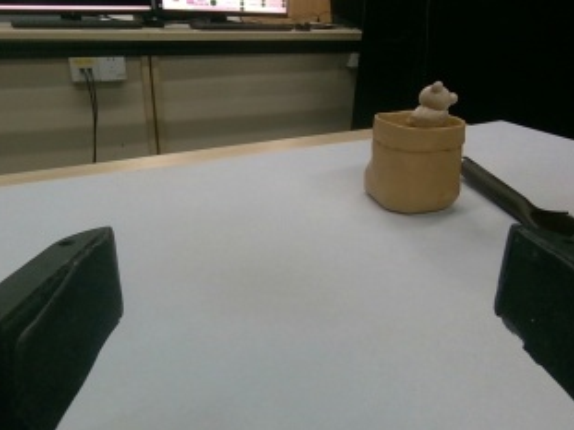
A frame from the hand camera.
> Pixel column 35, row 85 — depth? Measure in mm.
1218 millimetres, roughly.
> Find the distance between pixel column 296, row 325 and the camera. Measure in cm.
About 22.7 centimetres from the camera.
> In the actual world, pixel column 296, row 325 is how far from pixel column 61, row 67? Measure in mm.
Around 1343 millimetres, point to point.
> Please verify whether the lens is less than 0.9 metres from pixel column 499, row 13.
no
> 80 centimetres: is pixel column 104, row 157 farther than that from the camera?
yes
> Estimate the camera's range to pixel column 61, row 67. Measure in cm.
Looks like 123.0 centimetres.
